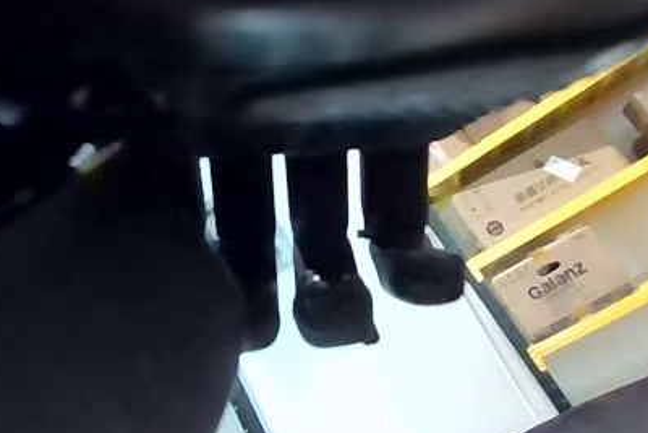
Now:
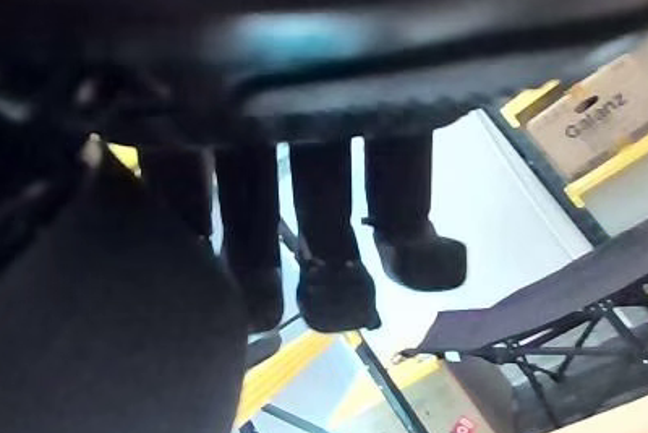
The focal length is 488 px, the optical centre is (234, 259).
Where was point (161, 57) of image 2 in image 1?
on the gripper
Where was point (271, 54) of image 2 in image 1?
moved
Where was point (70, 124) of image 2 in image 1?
on the gripper
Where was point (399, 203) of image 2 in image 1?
moved
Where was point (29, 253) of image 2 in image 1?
moved
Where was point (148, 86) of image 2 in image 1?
on the gripper
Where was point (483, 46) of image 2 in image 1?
on the gripper
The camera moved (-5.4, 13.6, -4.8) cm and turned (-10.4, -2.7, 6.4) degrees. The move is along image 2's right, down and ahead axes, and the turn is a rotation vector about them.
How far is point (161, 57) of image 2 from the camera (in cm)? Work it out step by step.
In image 1: it moves with the camera, so can't triangulate
Depth by eye: about 5.0 cm
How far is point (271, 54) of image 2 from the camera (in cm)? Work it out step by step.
In image 1: it moved, so can't triangulate
Depth by eye: about 5.0 cm
